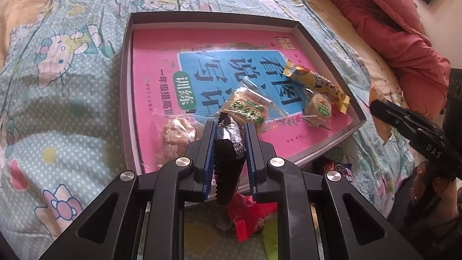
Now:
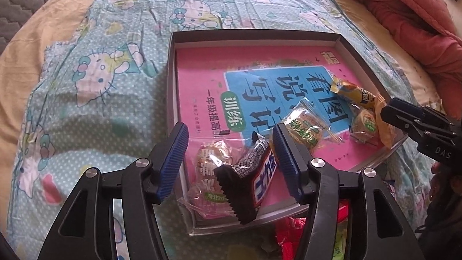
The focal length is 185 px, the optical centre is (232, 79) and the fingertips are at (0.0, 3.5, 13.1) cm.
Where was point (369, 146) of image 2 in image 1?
[323, 130]
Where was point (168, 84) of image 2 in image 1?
[122, 64]
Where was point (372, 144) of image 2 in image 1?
[325, 128]
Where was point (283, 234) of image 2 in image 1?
[235, 211]
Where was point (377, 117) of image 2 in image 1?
[333, 103]
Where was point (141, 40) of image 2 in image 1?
[101, 21]
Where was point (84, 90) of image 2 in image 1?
[45, 72]
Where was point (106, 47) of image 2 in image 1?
[68, 29]
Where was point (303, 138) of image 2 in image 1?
[248, 118]
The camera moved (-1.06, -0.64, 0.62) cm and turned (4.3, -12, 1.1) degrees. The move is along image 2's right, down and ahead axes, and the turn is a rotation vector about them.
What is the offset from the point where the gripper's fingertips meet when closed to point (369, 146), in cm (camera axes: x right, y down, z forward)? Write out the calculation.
In image 1: (323, 130)
Lens distortion: too large to triangulate
Depth ≈ 18.1 cm
Right of the camera ≈ 18.1 cm
Down from the camera ≈ 8.9 cm
Offset = (right, down, depth) - fingertips = (18.1, 8.9, 18.1) - (0.0, 3.5, 13.1) = (18.1, 5.4, 5.0) cm
If I closed now, would that point be between the fingertips? no
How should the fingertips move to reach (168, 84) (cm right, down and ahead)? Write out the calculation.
In image 1: (122, 64)
Lens distortion: too large to triangulate
Depth ≈ 17.1 cm
Right of the camera ≈ -6.2 cm
Down from the camera ≈ 0.5 cm
Offset = (right, down, depth) - fingertips = (-6.2, 0.5, 17.1) - (0.0, 3.5, 13.1) = (-6.2, -3.0, 4.0) cm
If I closed now, would that point be between the fingertips? no
